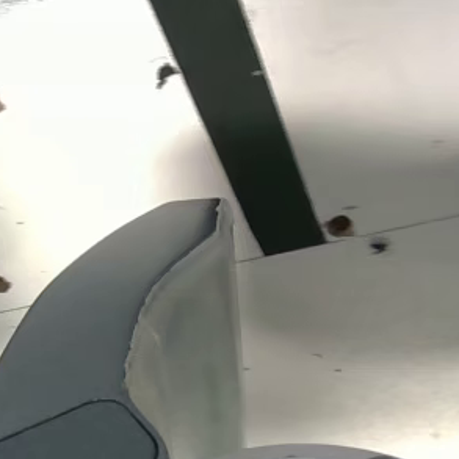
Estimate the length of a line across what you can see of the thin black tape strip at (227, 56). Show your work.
Real size ≈ 2.0 cm
Edges: (183, 77), (256, 44)
Size in pixels = √((256 − 183)² + (77 − 44)²) = 80 px
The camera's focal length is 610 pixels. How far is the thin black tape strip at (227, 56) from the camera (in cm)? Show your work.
Distance from the camera = focal length × real size / size in pixels = 610 × 2.0 / 80 = 15.2 cm
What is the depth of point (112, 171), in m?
0.172
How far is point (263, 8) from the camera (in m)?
0.139
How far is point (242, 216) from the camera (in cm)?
17.9
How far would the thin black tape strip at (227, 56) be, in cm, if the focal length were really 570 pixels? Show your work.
Distance from the camera = focal length × real size / size in pixels = 570 × 2.0 / 80 = 14.2 cm
